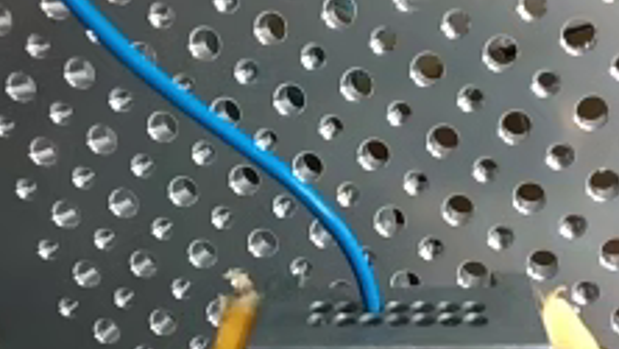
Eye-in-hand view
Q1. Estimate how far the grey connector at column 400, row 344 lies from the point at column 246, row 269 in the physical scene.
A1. ~15.2 cm

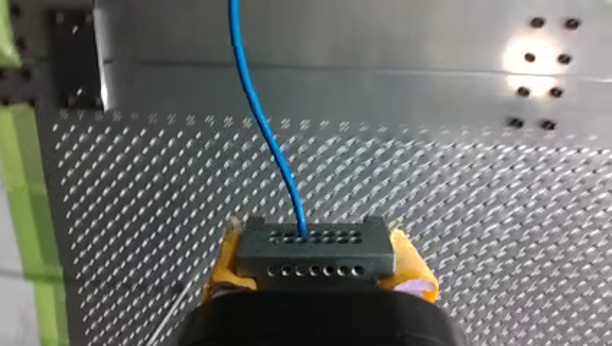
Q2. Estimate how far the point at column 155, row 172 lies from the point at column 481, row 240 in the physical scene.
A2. ~36.1 cm

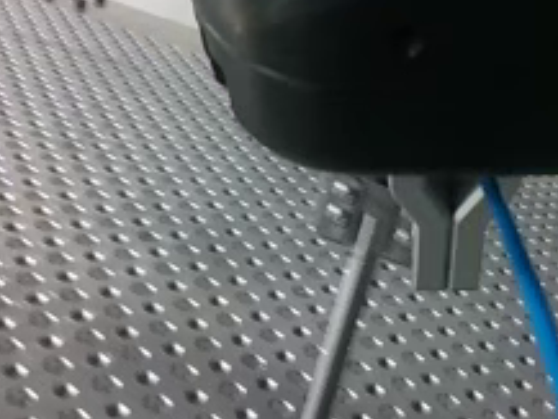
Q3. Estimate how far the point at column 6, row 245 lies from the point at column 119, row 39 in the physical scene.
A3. ~31.6 cm

